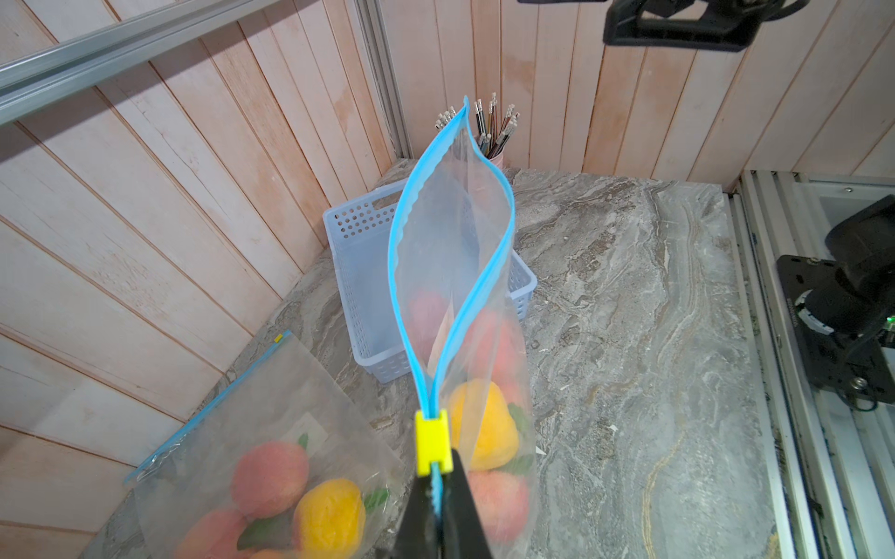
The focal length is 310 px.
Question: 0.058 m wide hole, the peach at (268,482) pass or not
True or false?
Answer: False.

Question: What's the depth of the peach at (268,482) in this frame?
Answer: 0.337 m.

